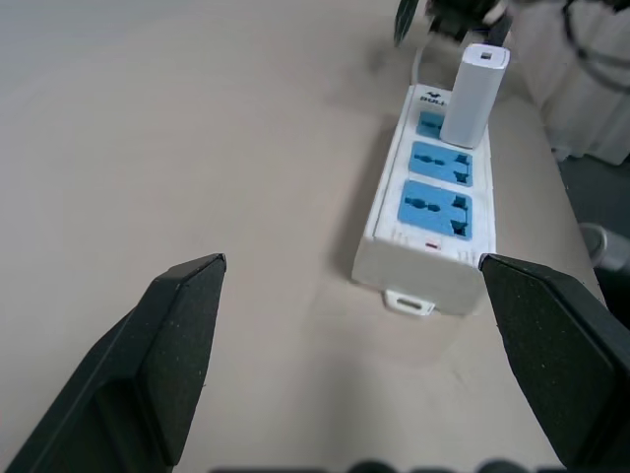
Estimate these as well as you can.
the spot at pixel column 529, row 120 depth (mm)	329
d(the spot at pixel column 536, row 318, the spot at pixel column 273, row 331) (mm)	106
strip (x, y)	column 433, row 212
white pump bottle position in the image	Can't see any white pump bottle.
